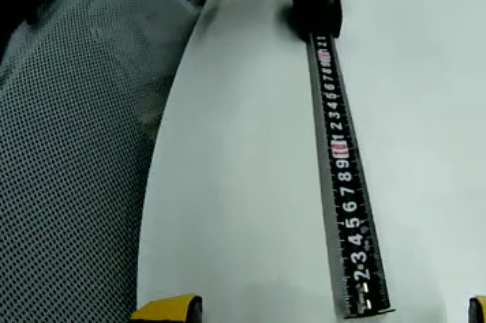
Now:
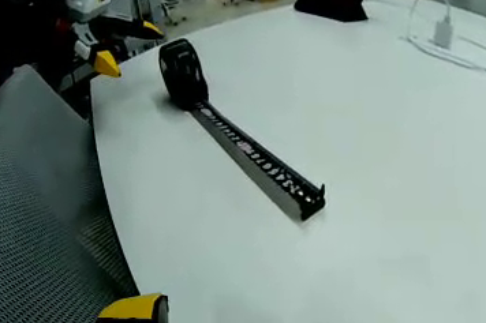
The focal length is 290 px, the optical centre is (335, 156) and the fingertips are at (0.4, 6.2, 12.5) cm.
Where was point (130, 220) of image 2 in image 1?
[172, 155]
